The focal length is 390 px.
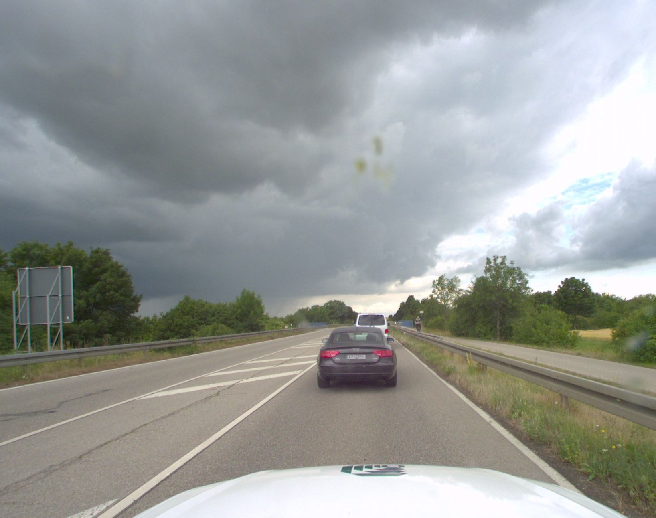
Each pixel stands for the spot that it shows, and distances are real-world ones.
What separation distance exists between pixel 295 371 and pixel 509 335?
2098cm

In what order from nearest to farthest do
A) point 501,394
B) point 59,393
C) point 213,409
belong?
1. point 501,394
2. point 213,409
3. point 59,393

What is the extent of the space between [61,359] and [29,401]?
16.5ft

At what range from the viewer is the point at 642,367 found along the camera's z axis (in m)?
10.5

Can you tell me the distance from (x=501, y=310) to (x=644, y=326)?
15810 mm

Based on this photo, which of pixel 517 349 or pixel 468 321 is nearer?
pixel 517 349

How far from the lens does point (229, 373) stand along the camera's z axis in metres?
11.8

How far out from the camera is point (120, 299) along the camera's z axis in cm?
3031

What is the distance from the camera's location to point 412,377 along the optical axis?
9842 millimetres

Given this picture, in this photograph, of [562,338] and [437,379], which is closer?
[437,379]

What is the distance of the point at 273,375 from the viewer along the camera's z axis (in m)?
11.0

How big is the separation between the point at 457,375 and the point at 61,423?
7.87 meters

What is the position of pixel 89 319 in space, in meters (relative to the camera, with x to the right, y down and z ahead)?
(-17.21, 4.57, 30.11)

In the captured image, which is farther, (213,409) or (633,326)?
(633,326)

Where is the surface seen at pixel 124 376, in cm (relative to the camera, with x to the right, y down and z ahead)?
(-593, 348, 1180)

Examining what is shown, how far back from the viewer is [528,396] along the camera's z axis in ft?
18.6

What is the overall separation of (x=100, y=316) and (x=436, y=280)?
104 feet

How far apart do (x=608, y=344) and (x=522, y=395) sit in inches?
510

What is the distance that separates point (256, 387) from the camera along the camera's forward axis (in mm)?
9094

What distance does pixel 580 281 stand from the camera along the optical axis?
200ft

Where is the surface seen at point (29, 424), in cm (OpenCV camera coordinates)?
(-460, 256, 625)

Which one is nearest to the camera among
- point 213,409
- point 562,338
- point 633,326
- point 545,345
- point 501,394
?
point 501,394

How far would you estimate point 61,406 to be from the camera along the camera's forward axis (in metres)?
7.59
